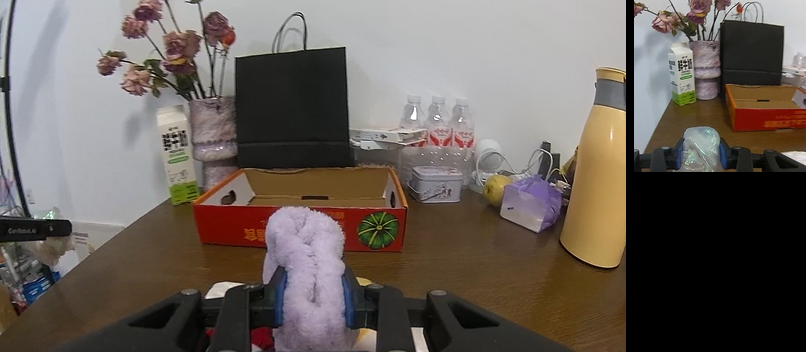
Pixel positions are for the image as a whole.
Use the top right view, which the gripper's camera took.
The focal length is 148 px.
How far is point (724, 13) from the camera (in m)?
0.564
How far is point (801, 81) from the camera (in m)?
0.612
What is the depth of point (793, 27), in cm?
55.7
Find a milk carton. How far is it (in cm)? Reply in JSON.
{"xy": [683, 76], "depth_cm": 52.5}
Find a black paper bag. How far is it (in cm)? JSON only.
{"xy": [751, 52], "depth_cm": 52.9}
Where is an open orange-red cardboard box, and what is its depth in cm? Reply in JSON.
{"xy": [776, 119], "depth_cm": 36.9}
